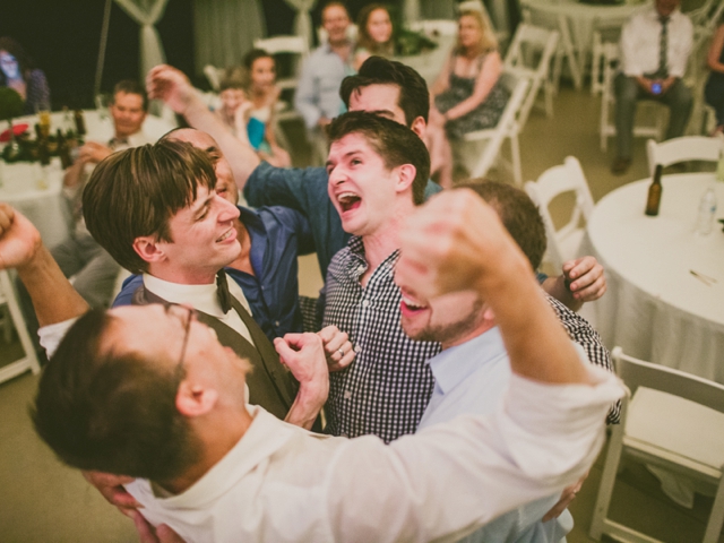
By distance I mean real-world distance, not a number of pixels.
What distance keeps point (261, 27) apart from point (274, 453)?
7.04 meters

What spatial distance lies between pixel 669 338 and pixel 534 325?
1.92 meters

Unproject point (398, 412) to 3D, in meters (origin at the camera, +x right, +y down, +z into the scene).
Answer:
(0.09, 0.33, 1.31)

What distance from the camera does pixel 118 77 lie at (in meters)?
6.49

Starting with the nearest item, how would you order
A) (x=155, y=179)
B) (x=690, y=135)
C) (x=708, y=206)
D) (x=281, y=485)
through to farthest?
(x=281, y=485)
(x=155, y=179)
(x=708, y=206)
(x=690, y=135)

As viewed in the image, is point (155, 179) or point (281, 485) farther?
point (155, 179)

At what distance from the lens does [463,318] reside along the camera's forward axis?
0.97 metres

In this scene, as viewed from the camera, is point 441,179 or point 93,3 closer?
point 441,179

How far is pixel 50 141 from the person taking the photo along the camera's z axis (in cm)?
372

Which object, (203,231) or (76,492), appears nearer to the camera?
(203,231)

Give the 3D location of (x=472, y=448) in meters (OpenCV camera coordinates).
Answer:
(0.12, 0.20, 0.63)

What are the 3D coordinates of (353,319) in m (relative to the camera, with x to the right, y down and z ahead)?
(-0.02, 0.12, 1.41)

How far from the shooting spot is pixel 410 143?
1.60 metres

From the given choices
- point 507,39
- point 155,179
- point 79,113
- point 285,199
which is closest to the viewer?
point 155,179

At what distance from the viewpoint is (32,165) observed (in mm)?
3579

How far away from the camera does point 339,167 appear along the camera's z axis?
159cm

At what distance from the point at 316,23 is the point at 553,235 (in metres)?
5.94

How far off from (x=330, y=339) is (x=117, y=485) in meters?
0.53

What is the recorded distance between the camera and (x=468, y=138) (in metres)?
4.42

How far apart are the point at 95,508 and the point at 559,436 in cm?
244

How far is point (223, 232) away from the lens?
1.30 meters

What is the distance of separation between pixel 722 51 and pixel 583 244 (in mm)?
3331

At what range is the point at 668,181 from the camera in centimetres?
311
